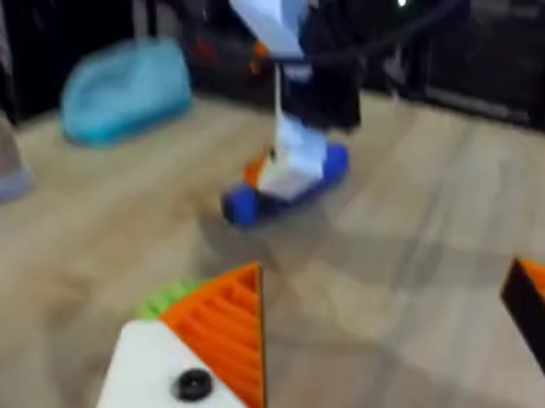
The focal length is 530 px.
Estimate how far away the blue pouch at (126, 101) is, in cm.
67.2
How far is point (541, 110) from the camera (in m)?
1.61
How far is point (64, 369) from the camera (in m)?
0.39
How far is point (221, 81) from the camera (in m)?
0.85
